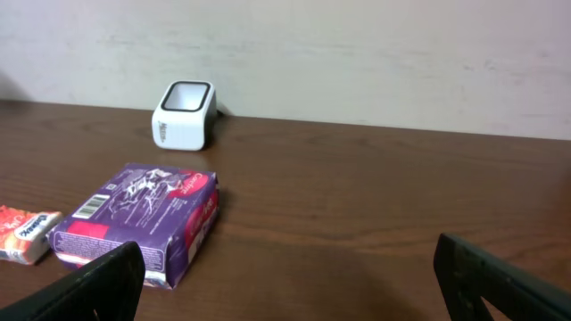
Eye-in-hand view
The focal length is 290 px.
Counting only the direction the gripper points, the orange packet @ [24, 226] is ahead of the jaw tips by 15.6 centimeters.
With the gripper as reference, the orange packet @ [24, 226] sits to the left.
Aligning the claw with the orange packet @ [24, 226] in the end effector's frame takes 25.6 centimeters to the left and 10.6 centimeters down.
